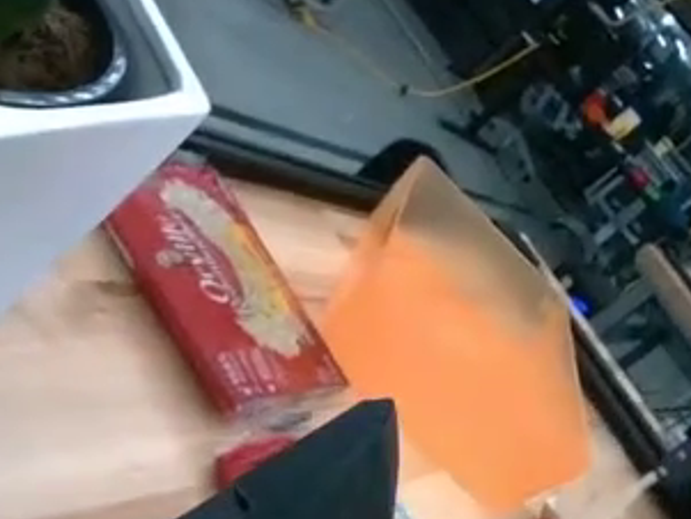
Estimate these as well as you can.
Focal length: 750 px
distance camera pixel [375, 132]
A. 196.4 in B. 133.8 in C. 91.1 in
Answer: B. 133.8 in
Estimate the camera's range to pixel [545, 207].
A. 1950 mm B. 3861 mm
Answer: B. 3861 mm
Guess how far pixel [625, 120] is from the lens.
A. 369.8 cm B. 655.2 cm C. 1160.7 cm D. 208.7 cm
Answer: A. 369.8 cm
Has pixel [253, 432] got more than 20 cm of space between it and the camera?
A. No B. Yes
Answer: B. Yes
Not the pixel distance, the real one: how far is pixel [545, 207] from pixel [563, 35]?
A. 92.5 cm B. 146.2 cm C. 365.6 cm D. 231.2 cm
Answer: A. 92.5 cm
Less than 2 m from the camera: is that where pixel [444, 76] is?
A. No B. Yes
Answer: A. No
